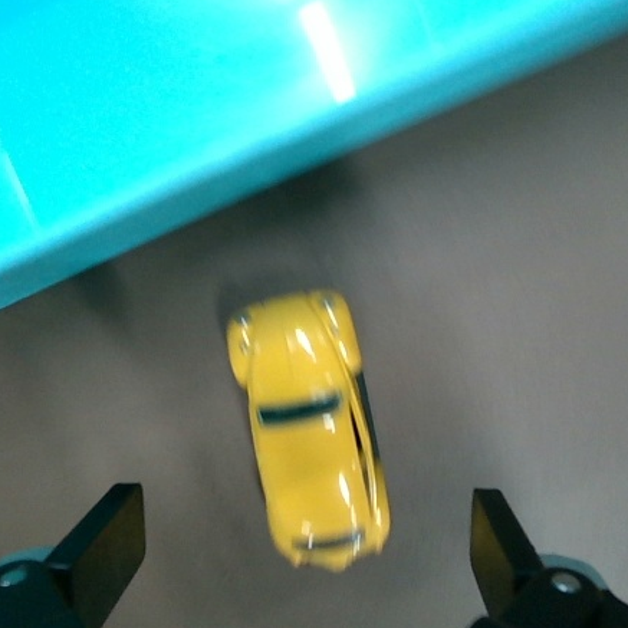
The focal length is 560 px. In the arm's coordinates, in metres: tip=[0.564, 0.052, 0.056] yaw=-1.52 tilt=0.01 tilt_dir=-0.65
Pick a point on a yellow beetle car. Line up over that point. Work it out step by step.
Yellow beetle car: at (292, 345)
Spot straight below the gripper: (313, 485)
Error right in the picture ≈ -0.006 m
Error up in the picture ≈ 0.047 m
Picture right, in the arm's axes = (cos(yaw), sin(yaw)) = (cos(-1.52), sin(-1.52)) = (0.051, -0.999)
Picture up, in the arm's axes = (-sin(yaw), cos(yaw)) = (0.999, 0.051)
Move = error right × picture right + error up × picture up = -0.006 × (0.051, -0.999) + 0.047 × (0.999, 0.051) = (0.047, 0.008) m
Goal = tip + move = (0.564, 0.052) + (0.047, 0.008) = (0.611, 0.060) m
Distance to move = √(0.047² + 0.008²) = 0.048 m
Lined up before the move (within 0.02 m)? 0.048 ≥ 0.02, so no
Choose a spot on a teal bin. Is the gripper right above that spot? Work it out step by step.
Teal bin: at (75, 108)
Spot straight below the gripper: (313, 485)
Error right in the picture ≈ -0.090 m
Error up in the picture ≈ 0.138 m
Picture right, in the arm's axes = (cos(yaw), sin(yaw)) = (cos(-1.52), sin(-1.52)) = (0.051, -0.999)
Picture up, in the arm's axes = (-sin(yaw), cos(yaw)) = (0.999, 0.051)
Move = error right × picture right + error up × picture up = -0.090 × (0.051, -0.999) + 0.138 × (0.999, 0.051) = (0.133, 0.097) m
Goal = tip + move = (0.564, 0.052) + (0.133, 0.097) = (0.697, 0.149) m
Distance to move = √(0.133² + 0.097²) = 0.165 m
Lined up (within 0.02 m)? 0.165 ≥ 0.02, so no
